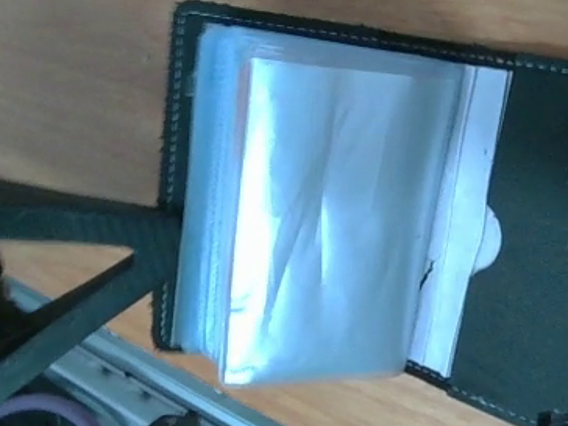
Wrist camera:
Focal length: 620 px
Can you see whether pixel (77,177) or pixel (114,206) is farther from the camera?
Pixel (77,177).

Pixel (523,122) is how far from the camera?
15.8 centimeters.

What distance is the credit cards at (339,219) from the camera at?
16.8 centimeters.

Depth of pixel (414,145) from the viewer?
16.8 centimeters.

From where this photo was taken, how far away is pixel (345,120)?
16.1 centimeters.

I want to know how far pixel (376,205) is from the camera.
17.0 centimeters.

